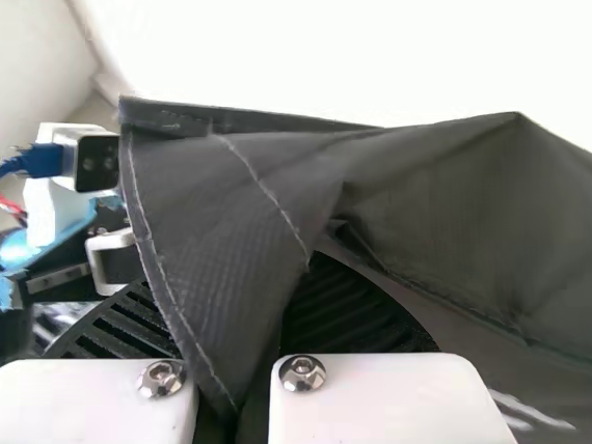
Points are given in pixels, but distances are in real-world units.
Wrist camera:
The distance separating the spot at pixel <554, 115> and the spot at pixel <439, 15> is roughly 18 cm.
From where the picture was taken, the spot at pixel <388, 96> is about 63 cm away.
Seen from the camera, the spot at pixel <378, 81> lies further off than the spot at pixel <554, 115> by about 14 cm.
